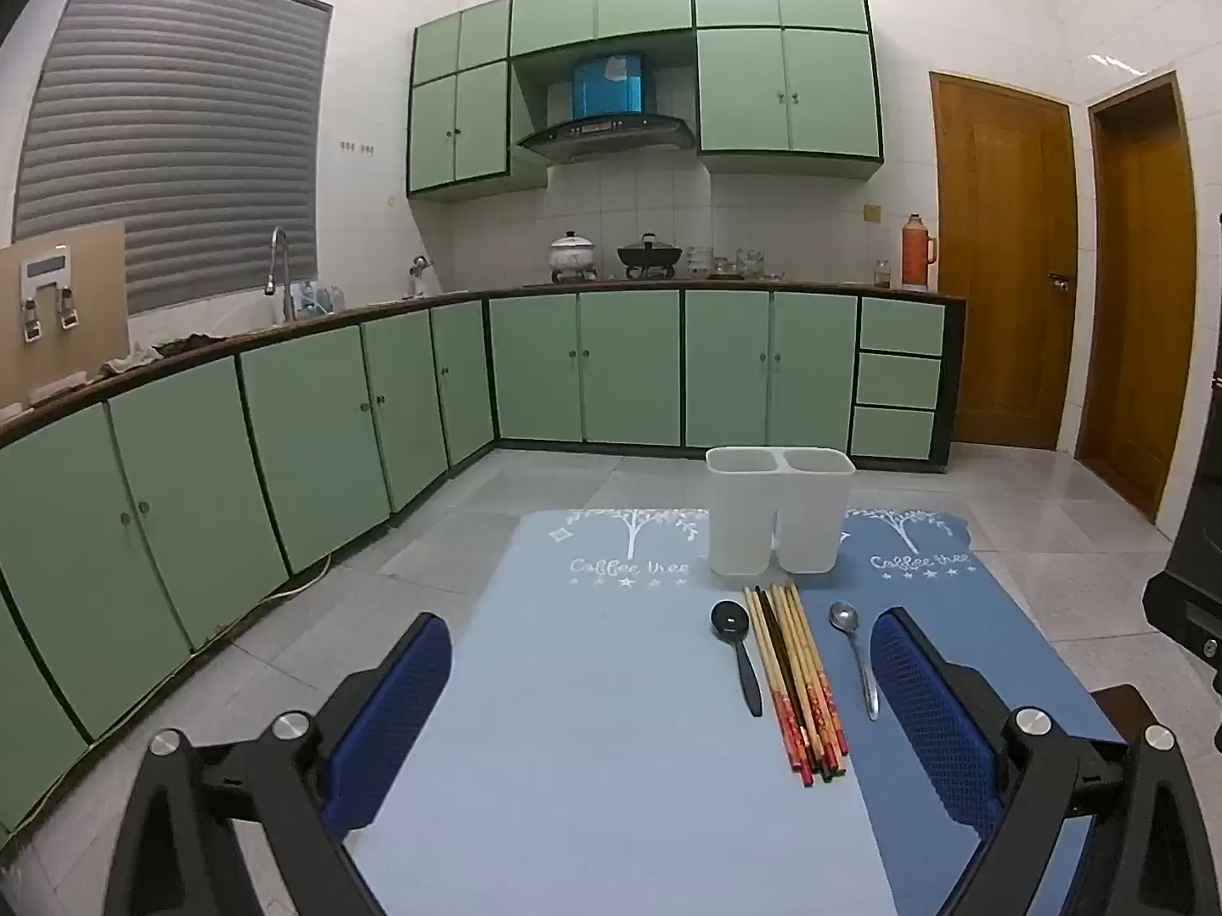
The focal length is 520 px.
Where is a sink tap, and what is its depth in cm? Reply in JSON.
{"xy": [280, 237], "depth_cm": 141.0}
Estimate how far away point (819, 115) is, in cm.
175.2
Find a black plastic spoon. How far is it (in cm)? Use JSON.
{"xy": [729, 615], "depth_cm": 46.6}
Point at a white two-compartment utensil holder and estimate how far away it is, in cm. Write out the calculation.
Pixel: (795, 489)
Opposite edges: (710, 511), (845, 511)
Span in the image = 845 − 710 = 135 px
Real span ≈ 14.2 cm
Depth = focal length × real span ÷ span in the image = 520 × 14.2 ÷ 135 = 54.7 cm
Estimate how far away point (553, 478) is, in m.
2.159
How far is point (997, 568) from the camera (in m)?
1.383
